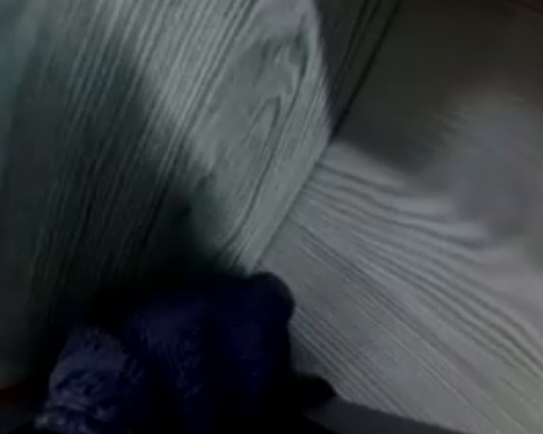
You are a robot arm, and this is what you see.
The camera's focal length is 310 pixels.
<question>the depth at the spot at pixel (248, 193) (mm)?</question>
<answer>~109 mm</answer>
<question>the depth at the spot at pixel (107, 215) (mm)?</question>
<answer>~70 mm</answer>
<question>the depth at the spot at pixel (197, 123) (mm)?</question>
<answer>~76 mm</answer>
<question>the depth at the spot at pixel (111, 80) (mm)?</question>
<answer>~53 mm</answer>
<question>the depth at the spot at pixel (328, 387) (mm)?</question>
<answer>~128 mm</answer>
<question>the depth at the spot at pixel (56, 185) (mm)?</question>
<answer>~55 mm</answer>
